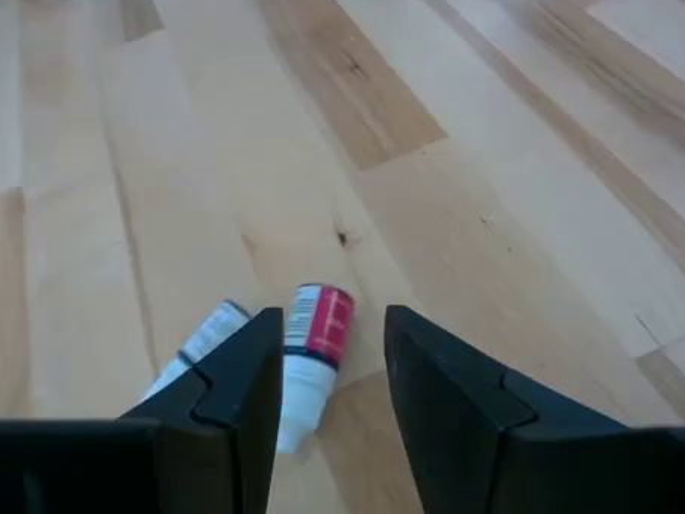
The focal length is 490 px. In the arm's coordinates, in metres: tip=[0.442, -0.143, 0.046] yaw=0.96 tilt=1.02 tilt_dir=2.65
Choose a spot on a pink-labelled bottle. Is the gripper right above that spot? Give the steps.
Pink-labelled bottle: at (322, 316)
Going straight down, the gripper lands at: (358, 402)
Error right in the picture: about -0.007 m
Error up in the picture: about 0.020 m
Picture right, in the arm's axes = (cos(yaw), sin(yaw)) = (cos(0.96), sin(0.96)) = (0.574, 0.819)
Picture up, in the arm's axes = (-sin(yaw), cos(yaw)) = (-0.819, 0.574)
Move = error right * picture right + error up * picture up = -0.007 * (0.574, 0.819) + 0.020 * (-0.819, 0.574) = (-0.020, 0.006) m
Target = tip + move = (0.442, -0.143) + (-0.020, 0.006) = (0.422, -0.137) m
Distance to move = sqrt((-0.020)^2 + 0.006^2) = 0.021 m
Lined up (within 0.02 m)? 0.021 >= 0.02, so no
